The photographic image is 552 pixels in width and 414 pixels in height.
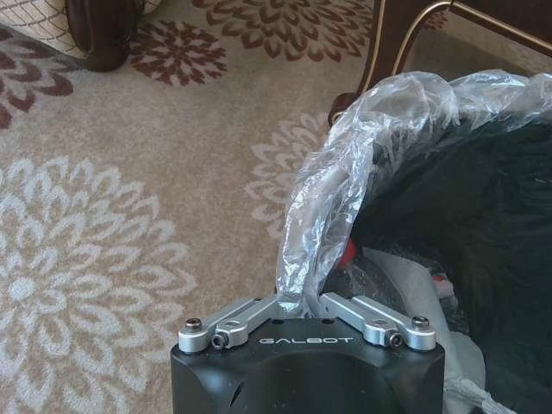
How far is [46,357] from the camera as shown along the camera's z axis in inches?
17.02

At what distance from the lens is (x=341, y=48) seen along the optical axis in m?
0.924

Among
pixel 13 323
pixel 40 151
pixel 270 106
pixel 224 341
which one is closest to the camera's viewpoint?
pixel 224 341

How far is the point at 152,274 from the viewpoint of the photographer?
0.515m

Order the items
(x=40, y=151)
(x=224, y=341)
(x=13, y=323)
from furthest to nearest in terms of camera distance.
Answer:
(x=40, y=151) > (x=13, y=323) > (x=224, y=341)

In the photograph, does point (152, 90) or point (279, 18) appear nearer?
point (152, 90)

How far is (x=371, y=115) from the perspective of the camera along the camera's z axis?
16.8 centimetres

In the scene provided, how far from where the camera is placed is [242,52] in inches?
32.22

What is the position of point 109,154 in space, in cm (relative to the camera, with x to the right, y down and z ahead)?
(-29.6, -10.0, 59.7)

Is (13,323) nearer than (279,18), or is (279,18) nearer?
(13,323)

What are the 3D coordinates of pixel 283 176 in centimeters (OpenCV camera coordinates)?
(1.1, -6.9, 66.7)

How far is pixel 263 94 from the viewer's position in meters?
0.765

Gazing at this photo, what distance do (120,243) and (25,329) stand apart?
160 mm

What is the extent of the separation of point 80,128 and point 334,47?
663 millimetres

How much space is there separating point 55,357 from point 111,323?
7.3 cm

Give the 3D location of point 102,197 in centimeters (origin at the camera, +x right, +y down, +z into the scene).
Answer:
(-28.8, -2.4, 55.5)

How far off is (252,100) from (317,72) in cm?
21.6

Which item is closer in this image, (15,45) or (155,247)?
(155,247)

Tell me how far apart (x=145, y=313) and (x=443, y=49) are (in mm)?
1121

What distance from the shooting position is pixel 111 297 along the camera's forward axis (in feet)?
1.592

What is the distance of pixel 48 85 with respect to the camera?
2.077 feet

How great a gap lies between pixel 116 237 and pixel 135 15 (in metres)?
0.453

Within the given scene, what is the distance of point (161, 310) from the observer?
0.494 meters
